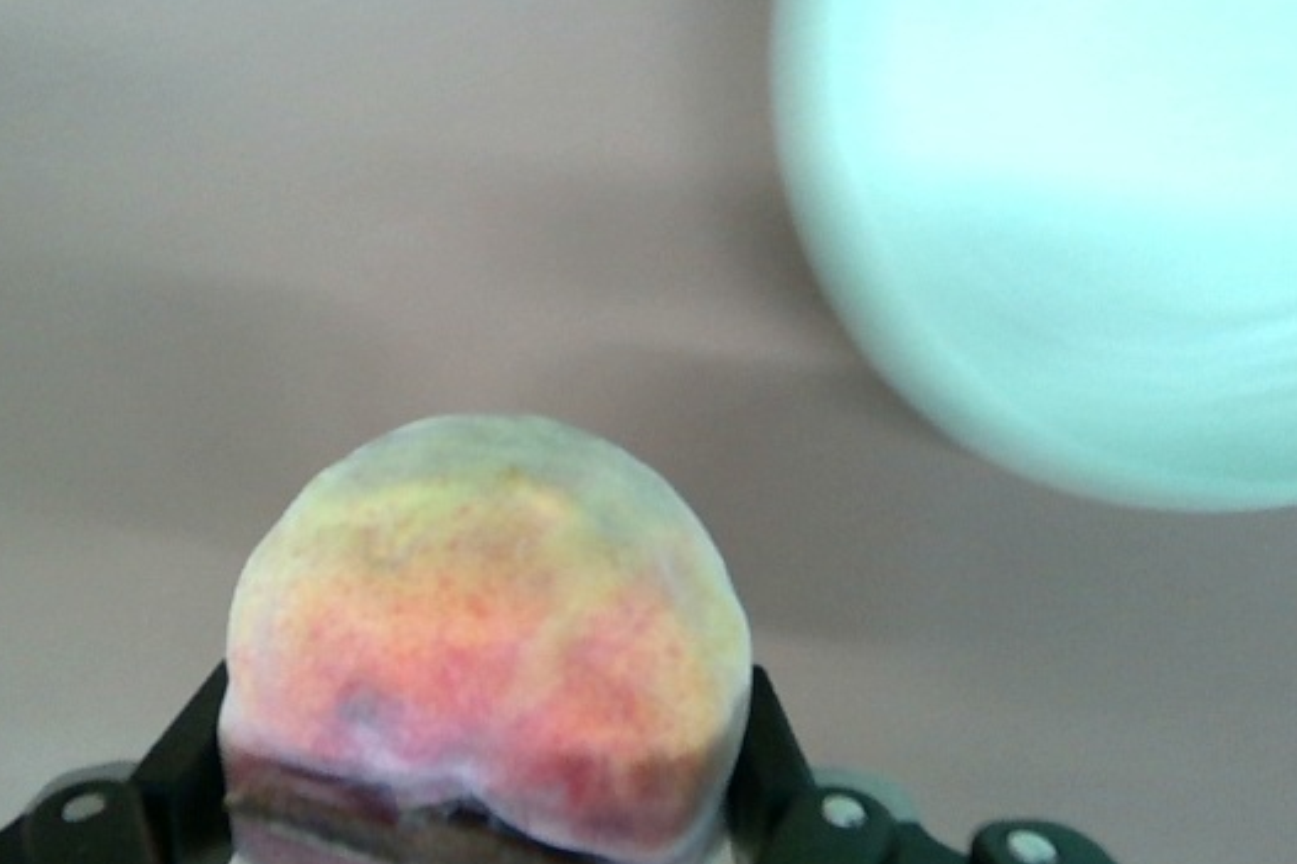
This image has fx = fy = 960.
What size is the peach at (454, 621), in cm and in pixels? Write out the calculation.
Actual span ≈ 6.4 cm
Edges: (242, 576), (746, 683)
Apparent span = √((746 − 242)² + (683 − 576)²) = 515 px
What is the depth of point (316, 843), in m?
0.116
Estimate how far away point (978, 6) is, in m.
0.226
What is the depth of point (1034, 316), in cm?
24.6
